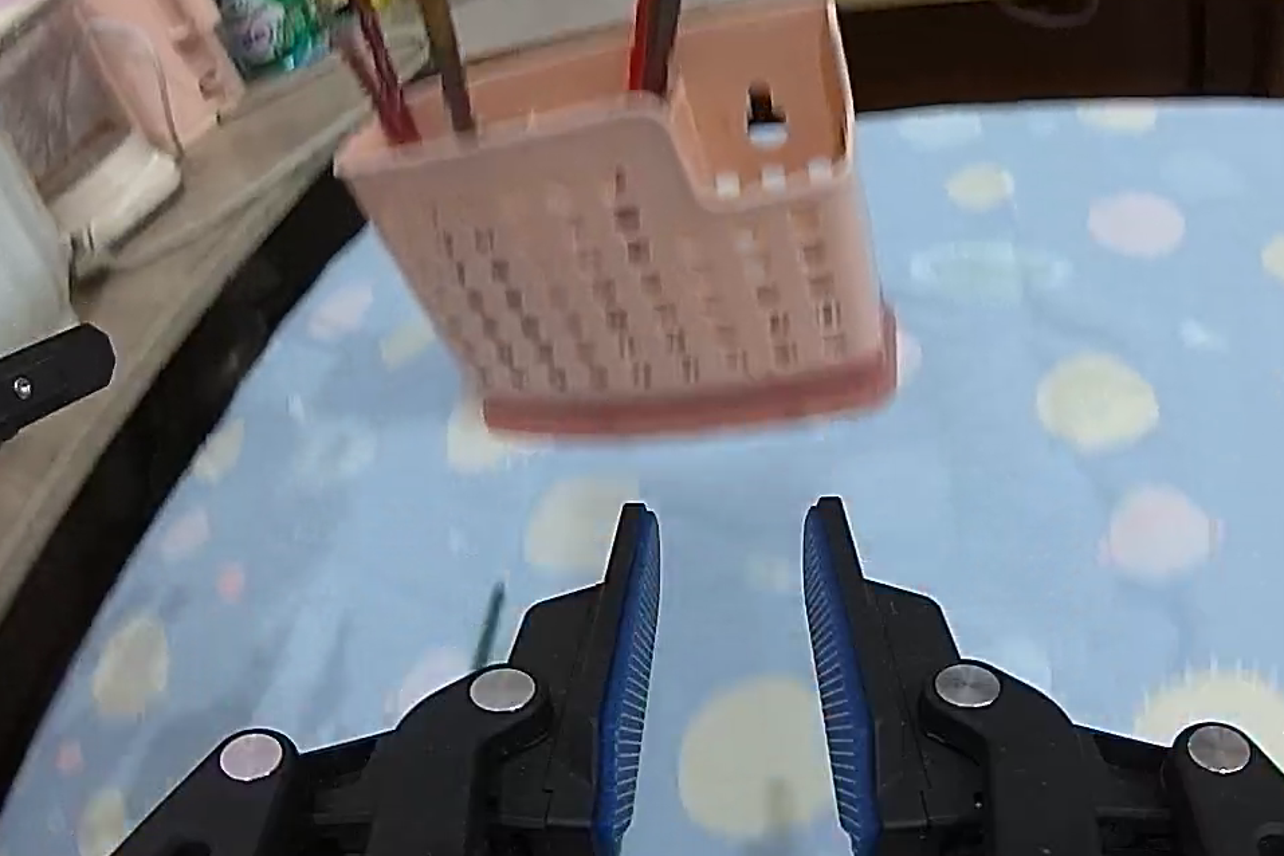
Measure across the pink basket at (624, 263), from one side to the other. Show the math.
Physical size ≈ 16.0 cm
Edges: (576, 40), (648, 432)
Size in pixels = √((648 − 576)² + (432 − 40)²) = 399 px
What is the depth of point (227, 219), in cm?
49.9
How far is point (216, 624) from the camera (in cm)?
32.0
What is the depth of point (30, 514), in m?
0.317
